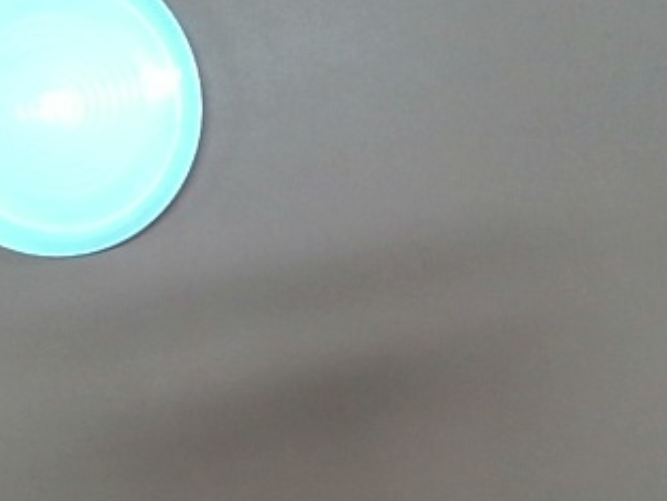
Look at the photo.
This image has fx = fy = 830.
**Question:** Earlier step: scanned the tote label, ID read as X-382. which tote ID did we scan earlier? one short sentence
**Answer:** The scanned tote ID was X-382.

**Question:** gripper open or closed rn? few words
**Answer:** Can't tell, gripper not visible.

**Question:** The pale blue plate located at (50, 99) — depth?
**Answer:** roughly 52.2 centimetres

**Question:** how far away is the surface at (584, 352) from the camera in this shot
**Answer:** roughly 58.8 centimetres

**Question:** Is the surface at (397, 250) in excess of 40 centimetres from the lens? Yes or no?
**Answer:** yes

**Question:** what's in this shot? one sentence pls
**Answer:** A round, shiny pale turquoise object, partly cut off by the frame, sits on a plain grey surface with soft shadows.

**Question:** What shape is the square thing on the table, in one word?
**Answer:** Round.

**Question:** Tell me the distance from the viewpoint to the surface at (365, 423).
**Answer:** roughly 57.3 centimetres

